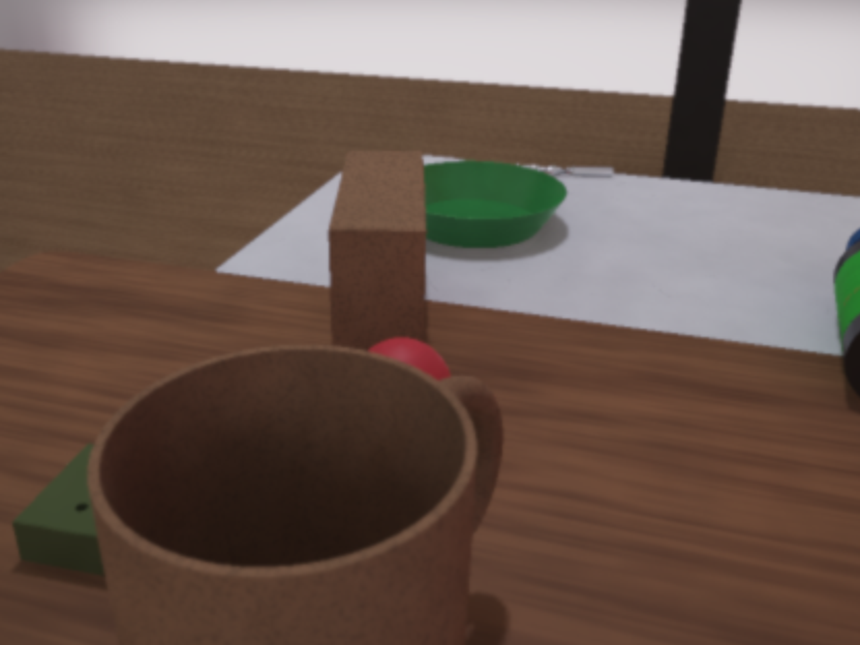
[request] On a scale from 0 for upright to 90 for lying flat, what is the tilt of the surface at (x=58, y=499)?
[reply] 90°
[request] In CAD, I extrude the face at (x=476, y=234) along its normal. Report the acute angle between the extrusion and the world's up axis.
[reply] 57°
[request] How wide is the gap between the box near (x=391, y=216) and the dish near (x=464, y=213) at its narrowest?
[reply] 0.020 m
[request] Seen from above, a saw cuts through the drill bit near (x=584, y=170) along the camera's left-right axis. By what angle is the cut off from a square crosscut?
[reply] 90°
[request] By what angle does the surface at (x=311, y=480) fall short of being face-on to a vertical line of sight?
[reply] 89°
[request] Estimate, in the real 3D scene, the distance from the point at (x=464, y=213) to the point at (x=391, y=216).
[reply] 0.199 m
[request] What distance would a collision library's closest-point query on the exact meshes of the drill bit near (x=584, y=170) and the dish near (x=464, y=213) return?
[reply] 0.057 m
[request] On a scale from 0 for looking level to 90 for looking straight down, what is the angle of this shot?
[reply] 28°
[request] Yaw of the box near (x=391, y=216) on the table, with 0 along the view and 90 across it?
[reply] 2°
